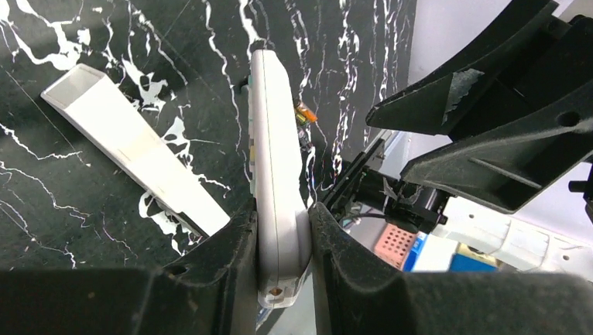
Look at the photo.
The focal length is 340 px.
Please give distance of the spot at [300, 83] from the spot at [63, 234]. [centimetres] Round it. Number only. 24
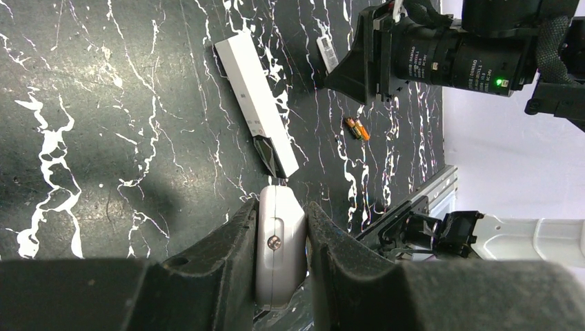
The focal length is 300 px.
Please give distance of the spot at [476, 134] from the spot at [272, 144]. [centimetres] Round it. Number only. 63
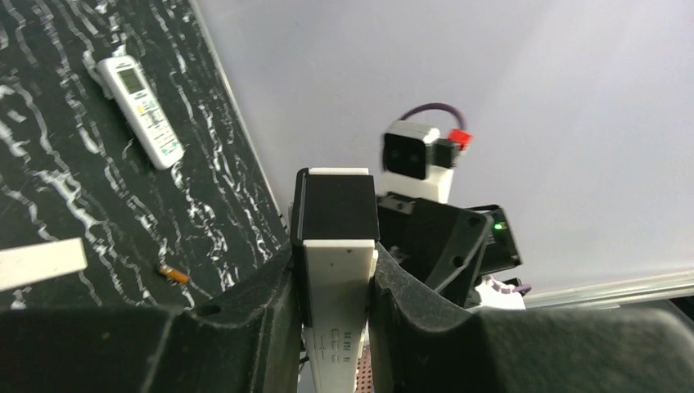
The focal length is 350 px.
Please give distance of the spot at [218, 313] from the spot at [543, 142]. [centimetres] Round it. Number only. 77
